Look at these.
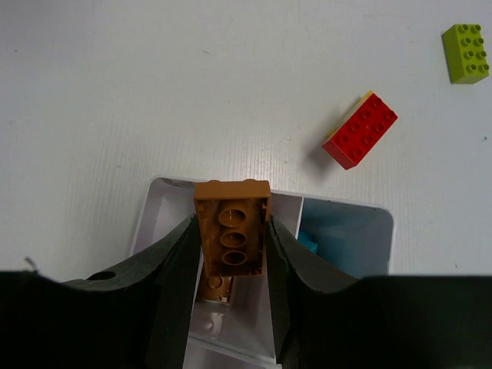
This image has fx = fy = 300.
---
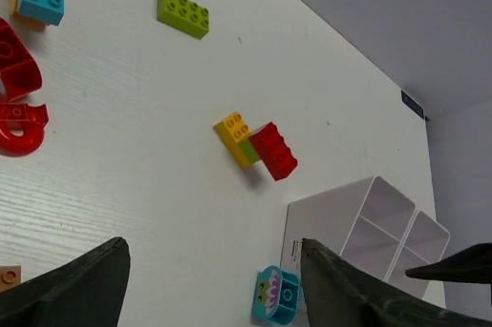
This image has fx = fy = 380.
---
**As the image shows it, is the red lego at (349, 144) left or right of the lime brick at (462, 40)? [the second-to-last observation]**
left

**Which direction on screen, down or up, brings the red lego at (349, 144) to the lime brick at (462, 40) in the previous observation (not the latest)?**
up

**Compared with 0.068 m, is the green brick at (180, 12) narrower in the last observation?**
Yes.

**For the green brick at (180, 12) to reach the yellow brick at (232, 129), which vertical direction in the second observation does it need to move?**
down

